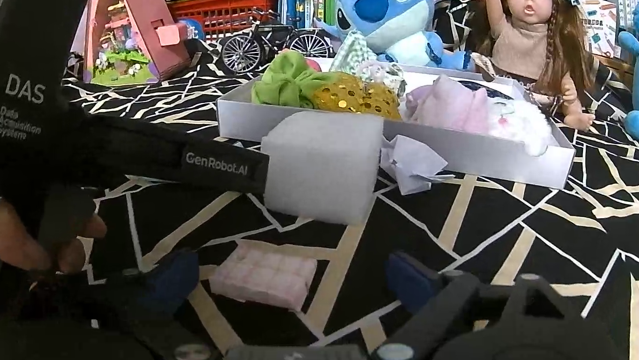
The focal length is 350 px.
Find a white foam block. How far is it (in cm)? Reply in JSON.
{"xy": [323, 163], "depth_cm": 18.5}
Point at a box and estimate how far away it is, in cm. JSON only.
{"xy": [477, 155], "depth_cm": 23.1}
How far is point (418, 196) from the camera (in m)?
0.22
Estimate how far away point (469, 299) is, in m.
0.07
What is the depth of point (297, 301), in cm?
14.2
